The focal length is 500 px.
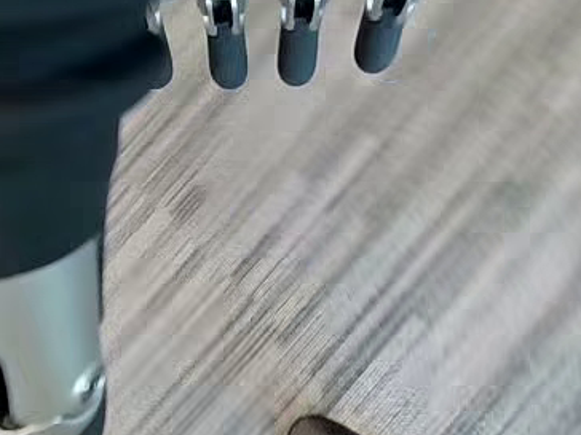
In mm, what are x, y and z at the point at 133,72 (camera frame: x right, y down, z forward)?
(-22, -20, 67)

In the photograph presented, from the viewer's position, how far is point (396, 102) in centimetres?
66.2

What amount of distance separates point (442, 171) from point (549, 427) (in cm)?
29.2

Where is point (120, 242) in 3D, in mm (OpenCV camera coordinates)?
(-228, 35, 656)

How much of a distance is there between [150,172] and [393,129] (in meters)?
0.321

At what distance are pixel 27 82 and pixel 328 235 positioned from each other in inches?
23.24

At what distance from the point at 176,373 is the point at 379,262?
0.281 m

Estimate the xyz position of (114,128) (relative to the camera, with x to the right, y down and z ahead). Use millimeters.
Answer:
(-26, -13, 72)

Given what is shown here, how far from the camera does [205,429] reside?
0.612 metres

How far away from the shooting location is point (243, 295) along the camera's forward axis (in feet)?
2.079

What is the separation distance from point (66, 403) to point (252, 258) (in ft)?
1.737

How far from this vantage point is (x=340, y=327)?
623mm

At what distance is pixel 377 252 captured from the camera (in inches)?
24.96

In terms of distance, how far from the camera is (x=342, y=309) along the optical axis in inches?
24.64

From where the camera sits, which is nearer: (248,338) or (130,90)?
(130,90)

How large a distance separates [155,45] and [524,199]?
633 mm

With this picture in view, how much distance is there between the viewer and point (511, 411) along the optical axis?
1.996 ft

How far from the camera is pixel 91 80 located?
2.40 inches

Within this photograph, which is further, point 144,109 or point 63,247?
point 144,109

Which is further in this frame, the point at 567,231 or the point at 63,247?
the point at 567,231

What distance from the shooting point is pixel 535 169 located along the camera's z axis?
0.643m
